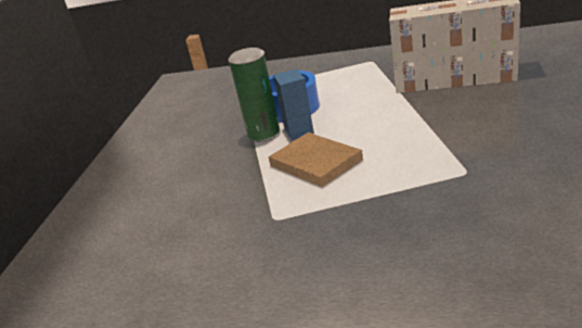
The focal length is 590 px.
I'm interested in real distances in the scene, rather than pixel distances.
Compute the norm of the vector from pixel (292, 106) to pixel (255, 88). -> roughly 0.060 m
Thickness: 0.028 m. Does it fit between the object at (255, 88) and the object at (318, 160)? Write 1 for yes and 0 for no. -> 1
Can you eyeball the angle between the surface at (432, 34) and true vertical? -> roughly 0 deg
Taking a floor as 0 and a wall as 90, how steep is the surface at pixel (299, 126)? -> roughly 90 deg
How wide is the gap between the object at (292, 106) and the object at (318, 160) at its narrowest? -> roughly 0.022 m
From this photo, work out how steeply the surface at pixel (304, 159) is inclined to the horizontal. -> roughly 0 deg
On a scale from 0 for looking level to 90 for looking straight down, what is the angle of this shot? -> roughly 29 deg
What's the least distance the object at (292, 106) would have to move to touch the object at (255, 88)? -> roughly 0.007 m
